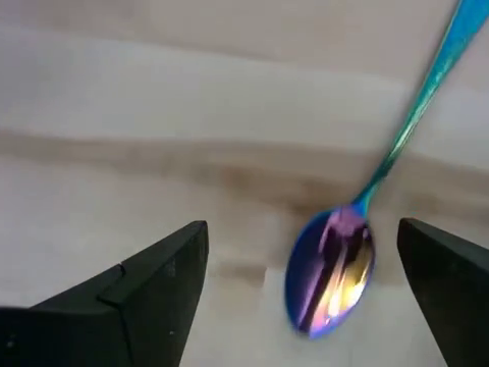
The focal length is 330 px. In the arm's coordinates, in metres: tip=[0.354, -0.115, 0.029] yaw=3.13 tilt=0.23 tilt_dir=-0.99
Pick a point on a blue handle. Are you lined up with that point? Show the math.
Blue handle: pixel (423, 100)
Going straight down, the gripper lands at: (315, 204)
Offset right in the picture ≈ 0.045 m
Offset up in the picture ≈ 0.048 m
Picture right, in the arm's axes = (cos(yaw), sin(yaw)) = (cos(3.13), sin(3.13)) = (-1.000, 0.012)
Picture up, in the arm's axes = (-sin(yaw), cos(yaw)) = (-0.012, -1.000)
Move = offset right × picture right + offset up × picture up = 0.045 × (-1.000, 0.012) + 0.048 × (-0.012, -1.000) = (-0.046, -0.047) m
Goal = tip + move = (0.354, -0.115) + (-0.046, -0.047) = (0.308, -0.162) m
Distance to move = √((-0.046)² + (-0.047)²) = 0.066 m
Lined up (within 0.02 m)? 0.066 ≥ 0.02, so no
